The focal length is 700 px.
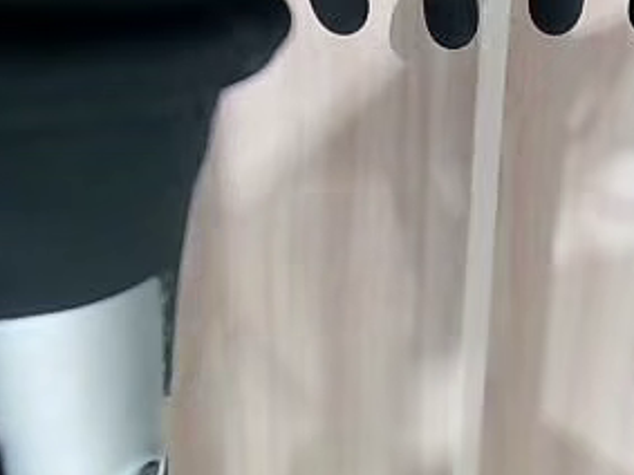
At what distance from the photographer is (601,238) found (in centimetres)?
59.4

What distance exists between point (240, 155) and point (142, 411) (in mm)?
192

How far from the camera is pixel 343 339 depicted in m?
0.257

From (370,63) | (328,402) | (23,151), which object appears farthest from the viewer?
(328,402)

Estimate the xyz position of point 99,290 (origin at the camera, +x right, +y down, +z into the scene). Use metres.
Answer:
(-0.019, 0.004, 0.066)

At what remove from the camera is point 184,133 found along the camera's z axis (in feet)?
0.208

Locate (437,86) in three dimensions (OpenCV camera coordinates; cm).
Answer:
(3.8, -4.8, 21.9)

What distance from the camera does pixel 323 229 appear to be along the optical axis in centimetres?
25.1

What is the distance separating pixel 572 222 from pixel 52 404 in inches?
23.37

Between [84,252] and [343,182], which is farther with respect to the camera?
[343,182]

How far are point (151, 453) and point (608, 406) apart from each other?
0.617 meters

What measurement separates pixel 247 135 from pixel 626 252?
43.8 cm

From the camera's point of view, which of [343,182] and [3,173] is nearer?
[3,173]

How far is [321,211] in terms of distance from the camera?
9.85 inches

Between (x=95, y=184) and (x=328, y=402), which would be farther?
(x=328, y=402)

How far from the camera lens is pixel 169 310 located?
0.253ft

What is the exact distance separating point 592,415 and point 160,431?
620 millimetres

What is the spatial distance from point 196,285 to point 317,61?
0.105 metres

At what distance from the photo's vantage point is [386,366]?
0.250 meters

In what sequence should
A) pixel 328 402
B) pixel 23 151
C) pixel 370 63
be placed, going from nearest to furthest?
1. pixel 23 151
2. pixel 370 63
3. pixel 328 402

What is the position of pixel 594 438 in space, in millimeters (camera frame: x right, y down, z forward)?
(254, 183, 630)

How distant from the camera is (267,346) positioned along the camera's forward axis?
10.86 inches

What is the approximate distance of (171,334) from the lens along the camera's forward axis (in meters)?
0.083
